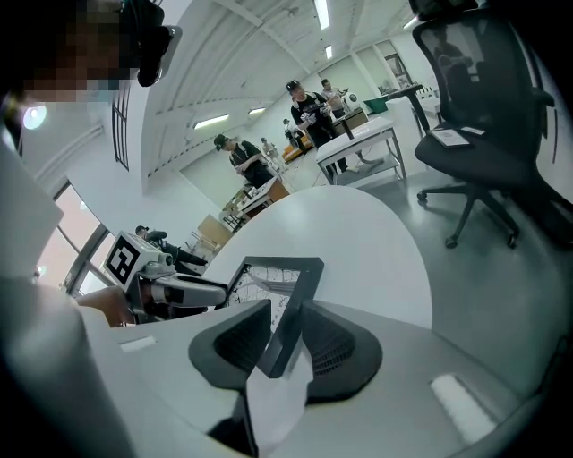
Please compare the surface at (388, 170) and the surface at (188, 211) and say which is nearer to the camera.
surface at (388, 170)
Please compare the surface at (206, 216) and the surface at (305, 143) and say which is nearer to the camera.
surface at (206, 216)
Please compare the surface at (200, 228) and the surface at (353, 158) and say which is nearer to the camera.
surface at (353, 158)
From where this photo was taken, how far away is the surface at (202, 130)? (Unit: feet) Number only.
9.5
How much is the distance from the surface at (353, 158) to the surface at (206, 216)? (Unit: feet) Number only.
13.0
